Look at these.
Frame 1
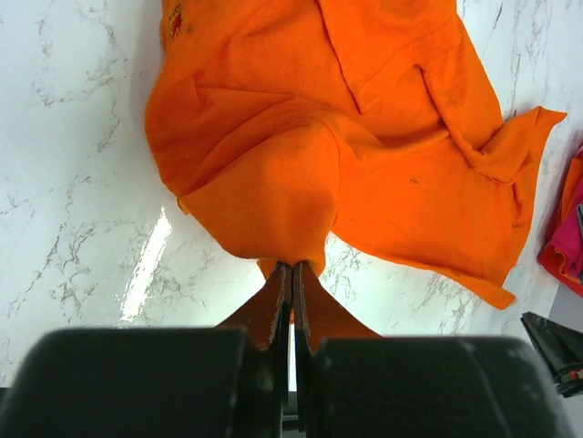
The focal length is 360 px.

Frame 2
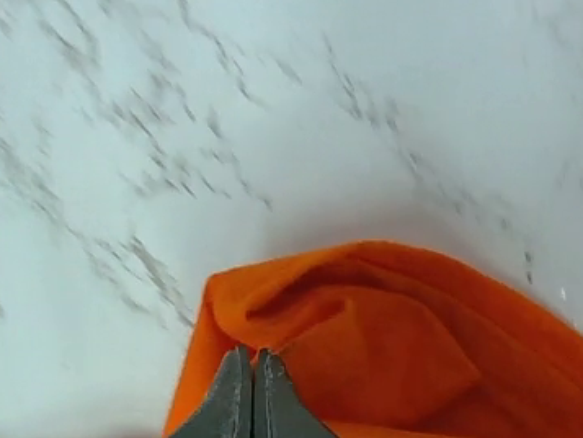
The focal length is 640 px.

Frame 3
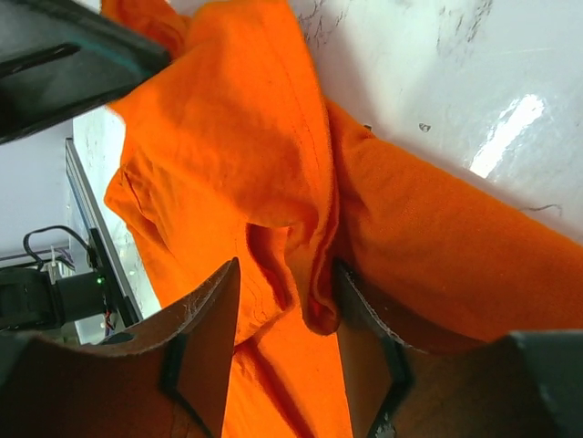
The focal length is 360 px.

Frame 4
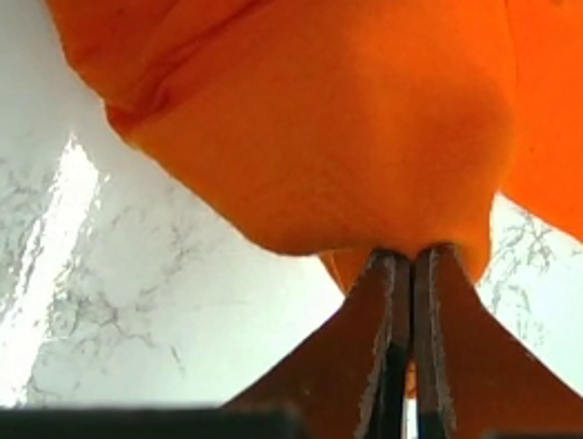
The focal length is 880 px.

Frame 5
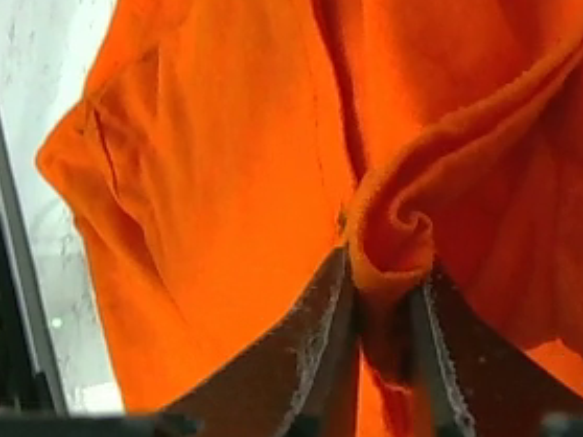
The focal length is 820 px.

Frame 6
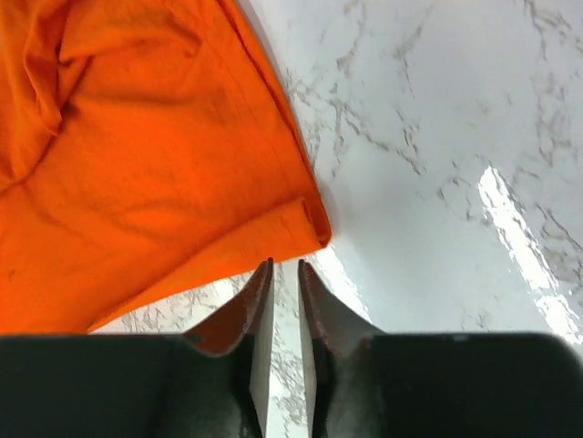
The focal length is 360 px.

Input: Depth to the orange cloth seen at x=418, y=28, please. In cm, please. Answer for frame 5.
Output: The orange cloth seen at x=418, y=28 lies at roughly 14.9 centimetres from the camera.
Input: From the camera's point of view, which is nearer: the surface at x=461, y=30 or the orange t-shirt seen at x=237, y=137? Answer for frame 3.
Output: Looking at the surface at x=461, y=30 and the orange t-shirt seen at x=237, y=137, what sits nearer the lens is the surface at x=461, y=30.
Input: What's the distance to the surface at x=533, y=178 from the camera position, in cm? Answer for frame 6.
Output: From the look of it, the surface at x=533, y=178 is 15.0 centimetres from the camera.
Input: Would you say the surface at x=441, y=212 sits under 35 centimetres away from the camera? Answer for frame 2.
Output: Yes.
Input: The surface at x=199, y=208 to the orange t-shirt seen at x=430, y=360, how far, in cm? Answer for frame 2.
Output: A straight line from the surface at x=199, y=208 to the orange t-shirt seen at x=430, y=360 would be 9.5 centimetres long.
